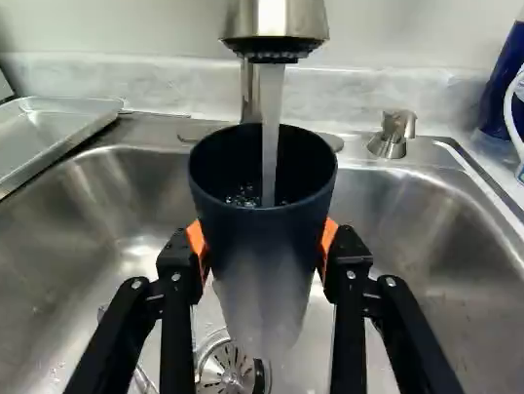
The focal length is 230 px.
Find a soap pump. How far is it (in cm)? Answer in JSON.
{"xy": [393, 134], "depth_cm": 31.6}
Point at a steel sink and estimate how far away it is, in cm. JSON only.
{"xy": [115, 263], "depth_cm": 39.7}
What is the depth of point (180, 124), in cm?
40.8
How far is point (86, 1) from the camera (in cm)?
38.5
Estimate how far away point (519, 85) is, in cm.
27.5
